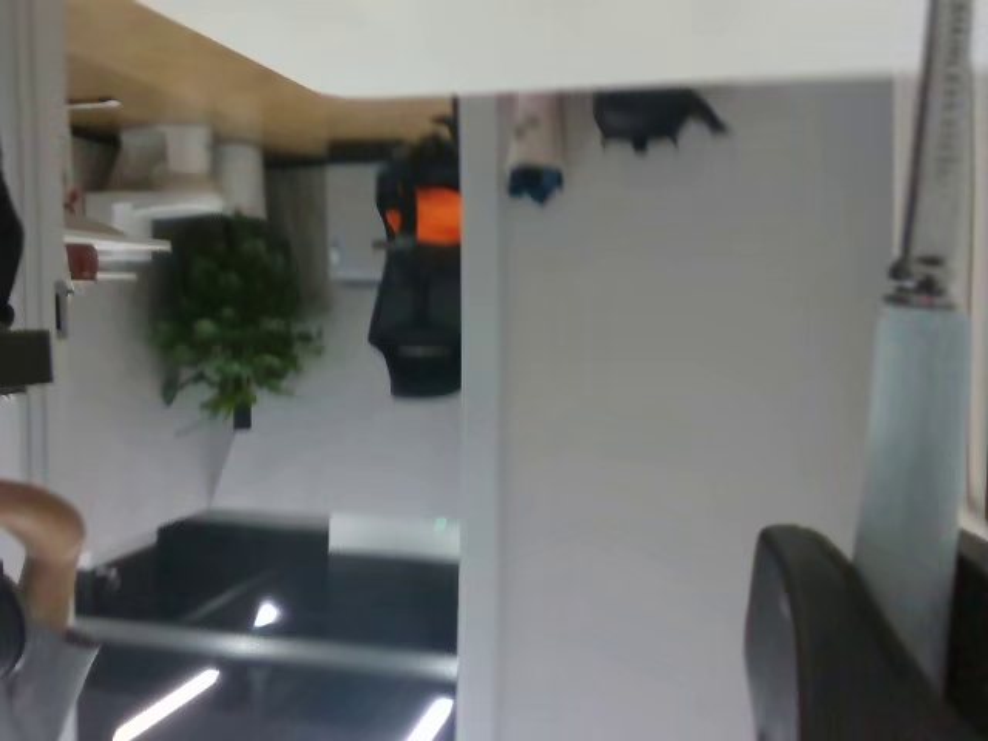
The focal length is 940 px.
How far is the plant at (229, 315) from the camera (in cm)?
479.6
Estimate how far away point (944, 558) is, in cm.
11.5
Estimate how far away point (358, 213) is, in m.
5.073
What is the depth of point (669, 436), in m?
1.554
